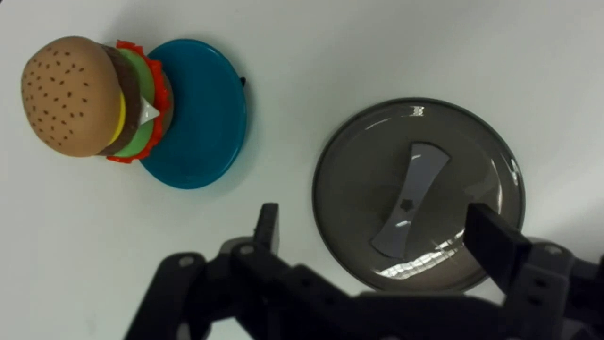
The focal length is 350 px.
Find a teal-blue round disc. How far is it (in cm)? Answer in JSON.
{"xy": [203, 114], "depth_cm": 23.4}
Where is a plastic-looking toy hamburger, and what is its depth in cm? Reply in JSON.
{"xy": [71, 96], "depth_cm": 18.1}
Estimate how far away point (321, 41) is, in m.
0.210
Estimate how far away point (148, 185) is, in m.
0.261
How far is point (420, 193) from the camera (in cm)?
19.6
